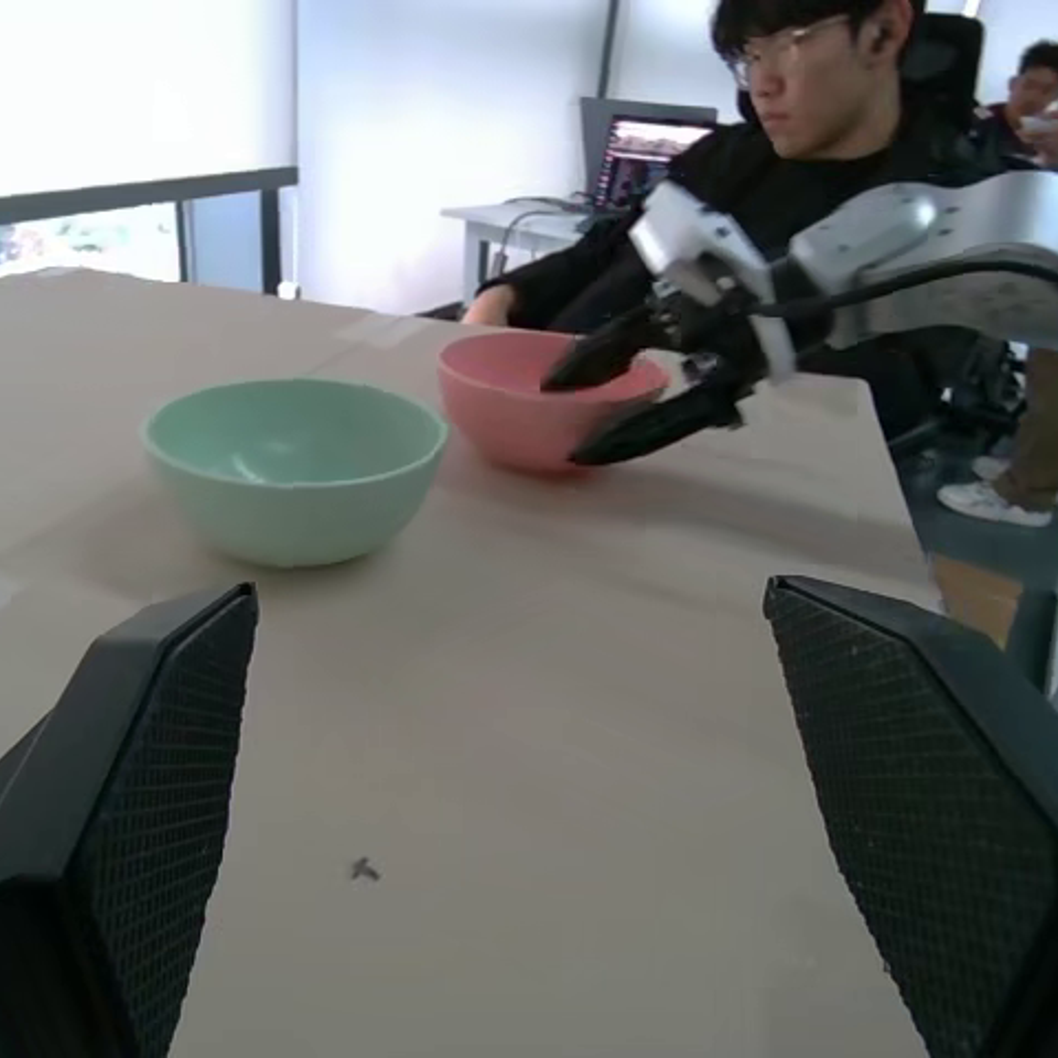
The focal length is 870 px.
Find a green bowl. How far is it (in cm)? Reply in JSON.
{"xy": [333, 463], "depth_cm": 46.0}
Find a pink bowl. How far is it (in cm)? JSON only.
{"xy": [554, 424], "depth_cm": 46.1}
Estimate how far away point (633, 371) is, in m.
0.501
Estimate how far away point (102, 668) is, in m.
0.075
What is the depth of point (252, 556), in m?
0.374
